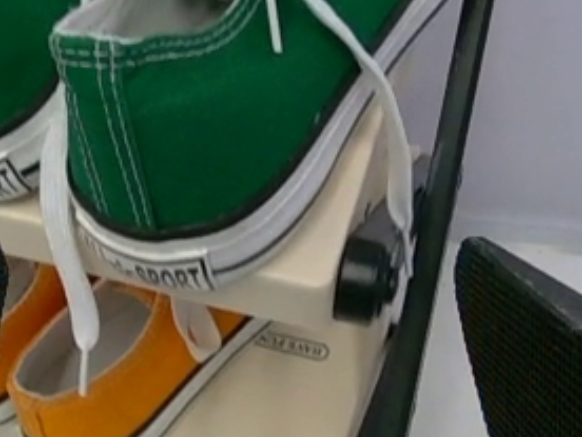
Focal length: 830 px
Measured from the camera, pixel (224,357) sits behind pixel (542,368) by 31.4 cm.
